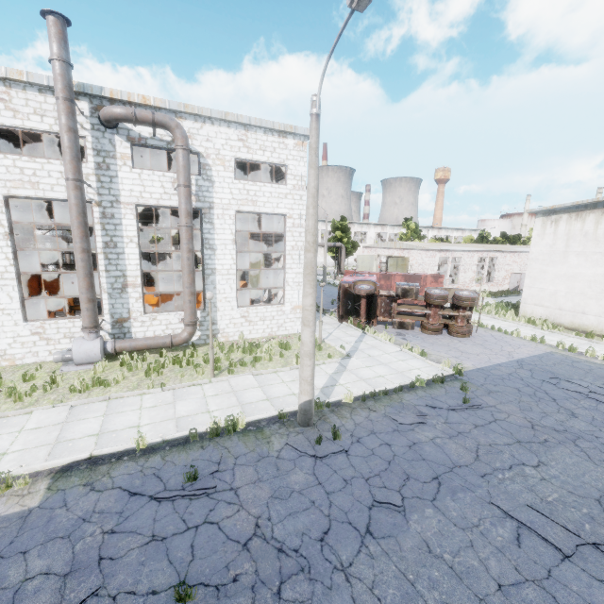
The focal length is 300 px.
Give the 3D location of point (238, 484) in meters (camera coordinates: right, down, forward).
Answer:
(-1.45, 4.15, 6.87)

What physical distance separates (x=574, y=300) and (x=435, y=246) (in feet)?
50.6

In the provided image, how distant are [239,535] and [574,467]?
835 cm

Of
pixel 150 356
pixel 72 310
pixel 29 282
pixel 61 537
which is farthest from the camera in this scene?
pixel 29 282

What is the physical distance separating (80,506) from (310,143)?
9.59 meters

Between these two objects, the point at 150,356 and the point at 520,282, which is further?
the point at 520,282

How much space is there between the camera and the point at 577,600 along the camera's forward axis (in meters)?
4.78

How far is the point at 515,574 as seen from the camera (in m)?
5.14

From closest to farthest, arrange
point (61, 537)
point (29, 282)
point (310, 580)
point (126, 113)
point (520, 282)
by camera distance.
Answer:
point (310, 580)
point (61, 537)
point (126, 113)
point (29, 282)
point (520, 282)

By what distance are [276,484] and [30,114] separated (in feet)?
51.7

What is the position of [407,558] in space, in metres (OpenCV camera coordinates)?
(1.87, 4.54, 5.36)

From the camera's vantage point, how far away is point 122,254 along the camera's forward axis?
45.1 feet

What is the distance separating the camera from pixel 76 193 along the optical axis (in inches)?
459

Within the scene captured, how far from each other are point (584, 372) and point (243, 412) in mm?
14984

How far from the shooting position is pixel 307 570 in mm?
5113

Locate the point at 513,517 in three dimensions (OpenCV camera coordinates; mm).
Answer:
(4338, 4415, 6184)

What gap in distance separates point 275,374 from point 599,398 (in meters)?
12.2

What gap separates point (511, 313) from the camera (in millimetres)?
24328

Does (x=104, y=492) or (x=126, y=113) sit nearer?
(x=104, y=492)

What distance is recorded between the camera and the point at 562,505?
21.5 ft

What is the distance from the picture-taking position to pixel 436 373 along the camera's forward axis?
13117mm

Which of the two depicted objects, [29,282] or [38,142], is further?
[29,282]

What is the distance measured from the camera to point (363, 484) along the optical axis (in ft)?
22.9
